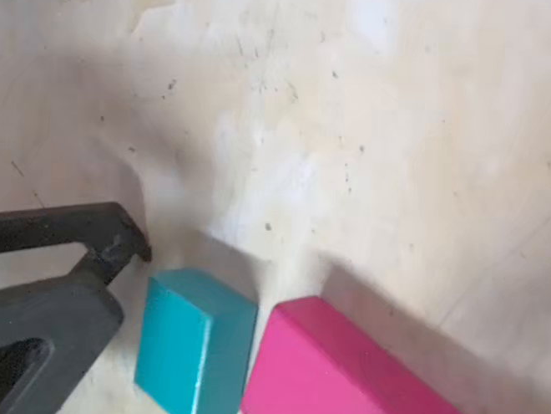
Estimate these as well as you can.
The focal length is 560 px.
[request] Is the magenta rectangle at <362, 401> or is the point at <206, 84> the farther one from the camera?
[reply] point at <206, 84>
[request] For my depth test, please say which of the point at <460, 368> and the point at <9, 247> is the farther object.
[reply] point at <9, 247>
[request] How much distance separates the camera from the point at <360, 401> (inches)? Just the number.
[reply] 4.4
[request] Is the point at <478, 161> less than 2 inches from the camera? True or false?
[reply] False.
